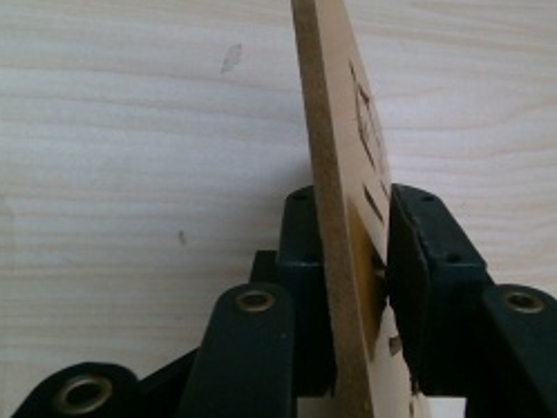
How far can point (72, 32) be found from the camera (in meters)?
0.20

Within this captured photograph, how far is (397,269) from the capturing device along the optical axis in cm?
9.5

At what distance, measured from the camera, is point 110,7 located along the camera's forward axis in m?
0.21

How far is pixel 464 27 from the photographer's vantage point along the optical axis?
9.57 inches

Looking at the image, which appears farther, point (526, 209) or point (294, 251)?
point (526, 209)

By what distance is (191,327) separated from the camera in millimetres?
177

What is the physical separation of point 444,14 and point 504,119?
0.06 meters

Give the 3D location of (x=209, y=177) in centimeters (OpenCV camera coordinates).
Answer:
(-2.7, -1.2, 19.4)

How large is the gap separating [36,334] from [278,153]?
0.11 metres

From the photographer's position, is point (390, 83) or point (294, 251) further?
point (390, 83)

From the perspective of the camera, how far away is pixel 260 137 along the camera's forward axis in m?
0.20

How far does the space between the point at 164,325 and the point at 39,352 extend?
40 mm

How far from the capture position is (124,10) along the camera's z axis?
0.679 feet

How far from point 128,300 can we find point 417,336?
12.1cm

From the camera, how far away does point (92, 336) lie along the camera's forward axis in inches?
6.70

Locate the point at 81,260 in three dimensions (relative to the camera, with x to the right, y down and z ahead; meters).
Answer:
(-0.068, 0.018, 0.176)

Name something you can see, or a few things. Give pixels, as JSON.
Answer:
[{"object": "board", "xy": [318, 70]}]

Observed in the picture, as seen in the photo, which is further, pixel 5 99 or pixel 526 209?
pixel 526 209
